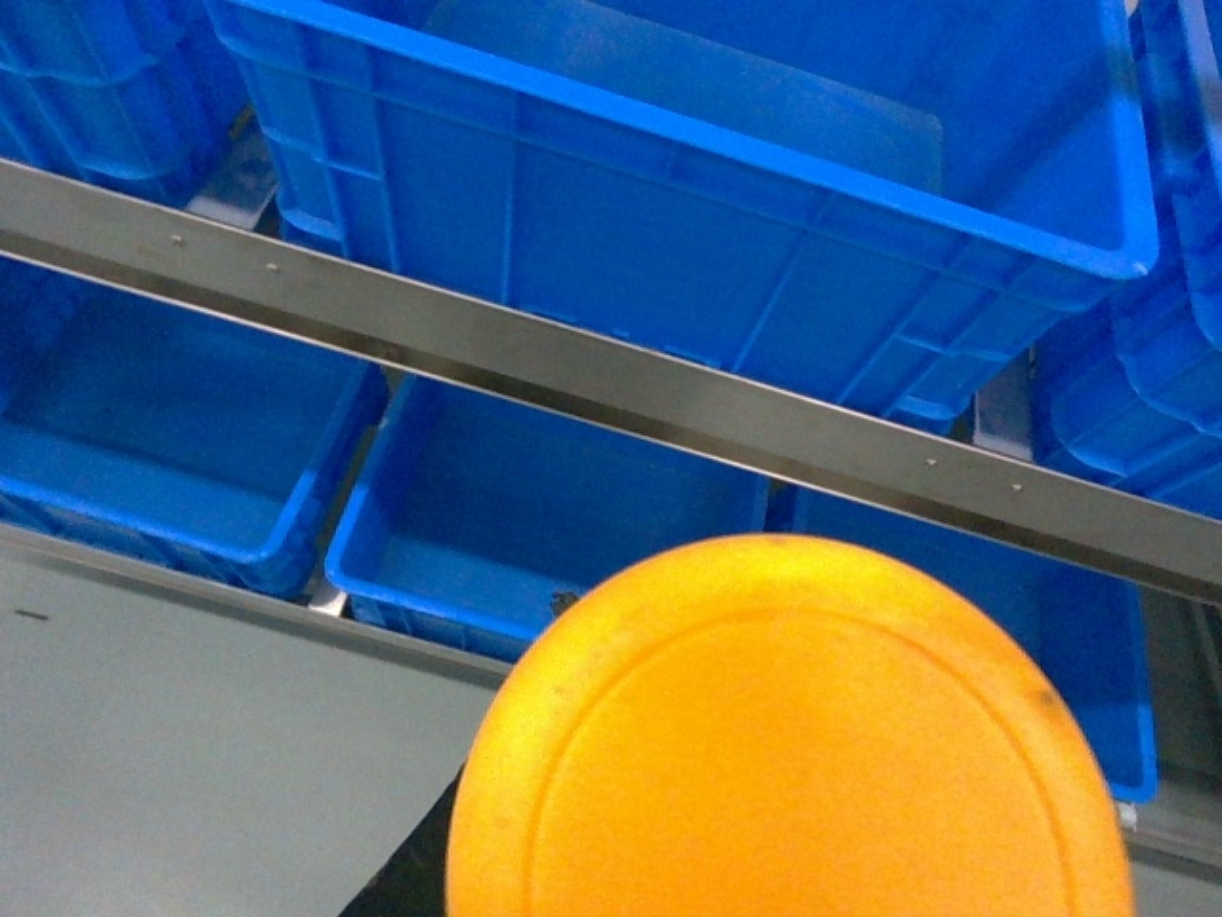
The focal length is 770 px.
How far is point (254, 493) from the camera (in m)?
0.900
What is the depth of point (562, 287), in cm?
39.5
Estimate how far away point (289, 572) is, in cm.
79.1
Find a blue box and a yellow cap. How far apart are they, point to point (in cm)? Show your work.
Blue box: at (837, 201), depth ≈ 30.9 cm
Yellow cap: at (770, 725), depth ≈ 8.9 cm
Difference across the image ≈ 15.7 cm
Depth difference = 30.9 - 8.9 = 22.0 cm
Distance = sqrt(difference across the image^2 + depth difference^2) = sqrt(15.7^2 + 22.0^2) = 27.0 cm
